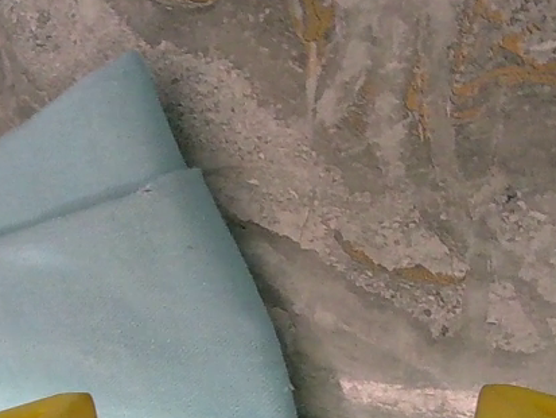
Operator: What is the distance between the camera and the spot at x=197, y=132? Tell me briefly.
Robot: Somewhere near 7.2 inches.
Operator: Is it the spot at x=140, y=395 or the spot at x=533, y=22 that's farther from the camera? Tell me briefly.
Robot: The spot at x=140, y=395 sits farther back.
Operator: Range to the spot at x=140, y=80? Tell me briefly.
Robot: Close to 6.6 inches.
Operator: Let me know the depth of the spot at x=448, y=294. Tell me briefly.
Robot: Maybe 5.8 inches.
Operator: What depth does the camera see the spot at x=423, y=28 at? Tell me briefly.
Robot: Around 5.4 inches.
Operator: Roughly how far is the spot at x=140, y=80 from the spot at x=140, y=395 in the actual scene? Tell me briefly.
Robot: Roughly 4.3 inches.
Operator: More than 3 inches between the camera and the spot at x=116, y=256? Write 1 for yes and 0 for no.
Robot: 1
